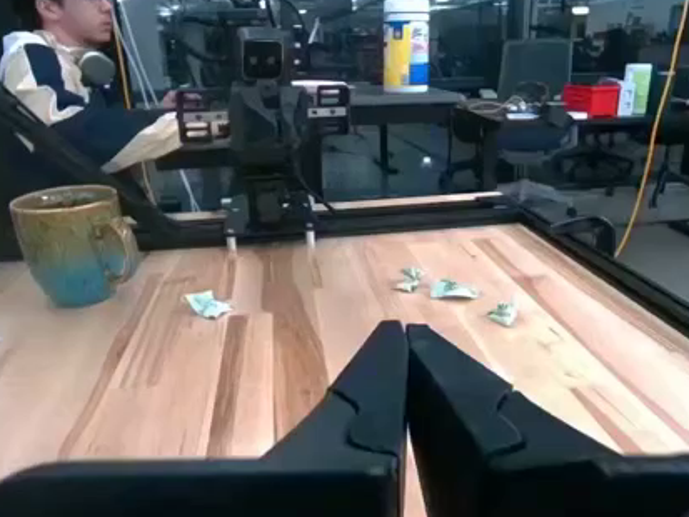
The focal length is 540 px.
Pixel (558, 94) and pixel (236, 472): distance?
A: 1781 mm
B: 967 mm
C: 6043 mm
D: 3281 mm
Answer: D: 3281 mm
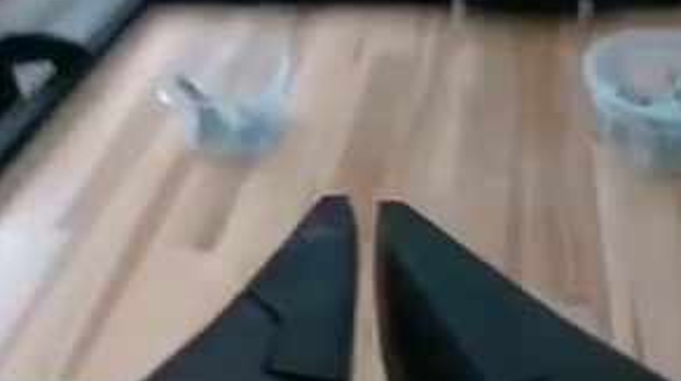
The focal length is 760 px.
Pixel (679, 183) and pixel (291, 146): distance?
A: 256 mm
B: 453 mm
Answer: A: 256 mm
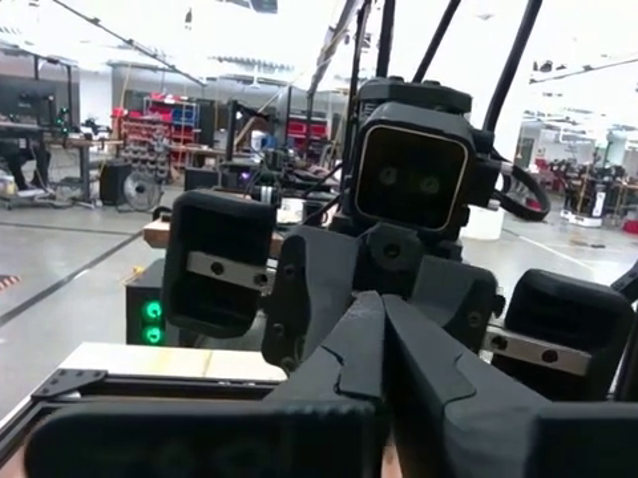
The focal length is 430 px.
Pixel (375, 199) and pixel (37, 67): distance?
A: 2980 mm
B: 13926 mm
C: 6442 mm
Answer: C: 6442 mm
